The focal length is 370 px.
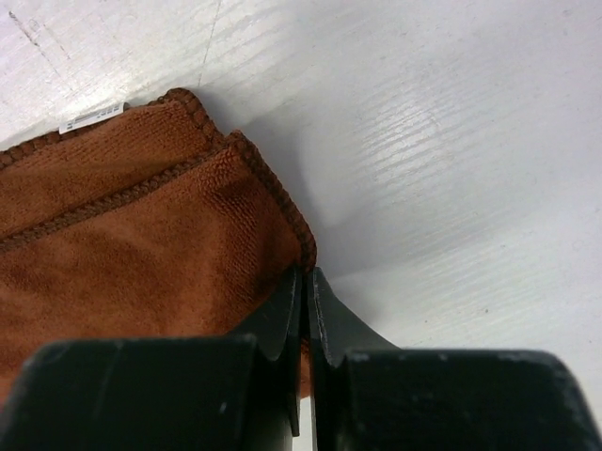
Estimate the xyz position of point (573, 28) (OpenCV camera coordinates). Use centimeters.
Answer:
(7.7, -5.9, 10.7)

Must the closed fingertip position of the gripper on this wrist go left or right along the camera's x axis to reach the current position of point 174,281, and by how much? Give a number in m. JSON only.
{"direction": "left", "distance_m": 0.051}

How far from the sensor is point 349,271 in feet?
0.488

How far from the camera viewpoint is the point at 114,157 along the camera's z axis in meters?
0.119

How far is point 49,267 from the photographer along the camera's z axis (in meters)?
0.144

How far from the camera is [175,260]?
0.457ft

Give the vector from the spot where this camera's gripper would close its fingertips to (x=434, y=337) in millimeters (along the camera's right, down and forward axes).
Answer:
(57, 30, 15)

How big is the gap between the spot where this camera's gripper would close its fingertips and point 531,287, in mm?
93

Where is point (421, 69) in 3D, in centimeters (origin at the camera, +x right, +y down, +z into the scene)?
(3.5, -5.0, 11.3)

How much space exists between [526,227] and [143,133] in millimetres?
138

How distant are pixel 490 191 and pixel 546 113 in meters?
0.030

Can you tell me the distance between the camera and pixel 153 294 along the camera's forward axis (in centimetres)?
14.9

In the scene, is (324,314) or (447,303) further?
(447,303)

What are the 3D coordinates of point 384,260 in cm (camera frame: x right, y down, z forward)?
(3.0, 1.2, 14.6)

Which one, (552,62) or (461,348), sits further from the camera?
(552,62)

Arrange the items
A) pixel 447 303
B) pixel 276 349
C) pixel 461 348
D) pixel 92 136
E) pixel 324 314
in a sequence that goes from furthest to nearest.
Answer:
pixel 447 303 → pixel 92 136 → pixel 324 314 → pixel 276 349 → pixel 461 348

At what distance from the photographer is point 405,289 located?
153mm

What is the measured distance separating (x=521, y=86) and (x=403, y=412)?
0.391 feet

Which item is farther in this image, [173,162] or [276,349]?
[173,162]

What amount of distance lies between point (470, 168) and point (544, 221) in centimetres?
3.7

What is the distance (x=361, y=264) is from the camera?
5.79 inches

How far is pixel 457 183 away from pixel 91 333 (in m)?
0.163

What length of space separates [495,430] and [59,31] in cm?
14.3

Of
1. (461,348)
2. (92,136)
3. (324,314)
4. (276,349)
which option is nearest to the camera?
(461,348)

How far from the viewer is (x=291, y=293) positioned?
0.364ft

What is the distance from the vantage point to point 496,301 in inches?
6.08

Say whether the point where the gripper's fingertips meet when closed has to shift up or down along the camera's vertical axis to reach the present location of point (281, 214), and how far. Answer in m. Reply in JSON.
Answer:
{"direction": "up", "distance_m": 0.024}
